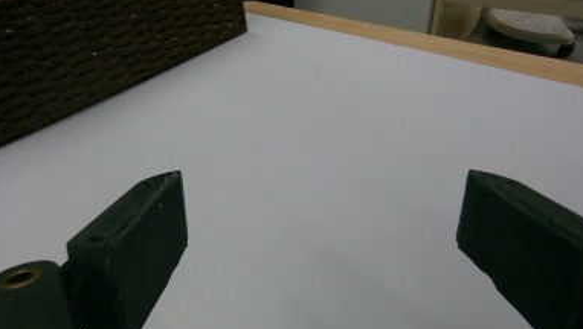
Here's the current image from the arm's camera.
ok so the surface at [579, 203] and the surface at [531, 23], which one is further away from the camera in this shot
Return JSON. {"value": "surface at [531, 23]"}
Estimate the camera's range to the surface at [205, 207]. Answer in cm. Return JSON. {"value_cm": 25.1}
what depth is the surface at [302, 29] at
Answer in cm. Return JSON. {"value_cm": 49.2}
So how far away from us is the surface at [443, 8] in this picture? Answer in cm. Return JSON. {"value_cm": 133.6}
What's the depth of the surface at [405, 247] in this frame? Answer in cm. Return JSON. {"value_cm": 20.8}
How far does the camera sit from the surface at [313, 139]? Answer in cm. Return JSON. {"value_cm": 29.8}
